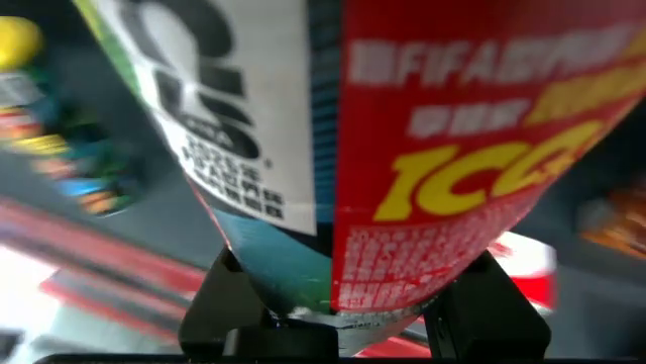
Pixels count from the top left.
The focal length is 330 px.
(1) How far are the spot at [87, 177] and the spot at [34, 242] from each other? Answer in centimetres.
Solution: Taking depth into account, the spot at [87, 177] and the spot at [34, 242] are 17.5 cm apart.
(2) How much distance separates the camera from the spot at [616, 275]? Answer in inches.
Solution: Looking through the camera, the spot at [616, 275] is about 15.3 in away.
